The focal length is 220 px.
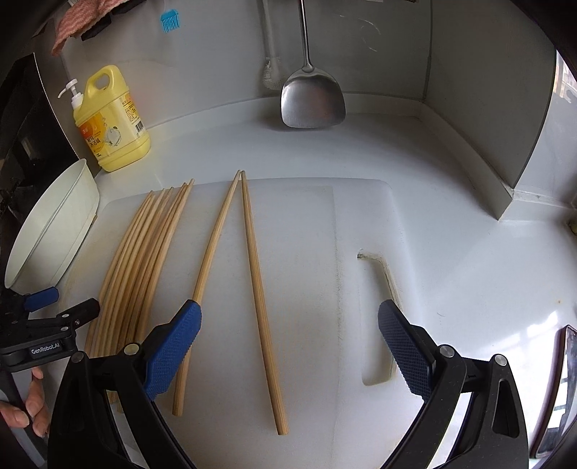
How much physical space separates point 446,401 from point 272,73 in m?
0.41

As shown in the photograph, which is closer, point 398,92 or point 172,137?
point 398,92

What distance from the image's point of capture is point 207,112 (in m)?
0.34

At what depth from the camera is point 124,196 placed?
0.27 m

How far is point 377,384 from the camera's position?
10.9 centimetres

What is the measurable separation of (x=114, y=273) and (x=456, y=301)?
12.25 inches

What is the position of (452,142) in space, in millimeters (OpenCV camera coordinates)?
(248, -158, 242)

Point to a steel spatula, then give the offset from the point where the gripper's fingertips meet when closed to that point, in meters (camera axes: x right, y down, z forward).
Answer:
(311, 97), offset (0.030, -0.248, 0.133)

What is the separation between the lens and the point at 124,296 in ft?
0.50

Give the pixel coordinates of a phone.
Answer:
(559, 393)

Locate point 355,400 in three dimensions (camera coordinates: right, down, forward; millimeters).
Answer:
(39, 92, 105)

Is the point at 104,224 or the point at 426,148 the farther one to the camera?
the point at 426,148

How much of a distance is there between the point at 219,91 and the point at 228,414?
0.45 metres

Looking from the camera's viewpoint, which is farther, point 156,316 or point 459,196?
point 459,196

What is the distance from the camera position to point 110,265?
18.3 centimetres

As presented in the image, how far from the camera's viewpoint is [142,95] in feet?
0.97

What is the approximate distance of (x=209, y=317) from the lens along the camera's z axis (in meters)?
0.14

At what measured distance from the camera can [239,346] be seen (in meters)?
0.13

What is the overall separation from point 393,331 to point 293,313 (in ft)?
0.23
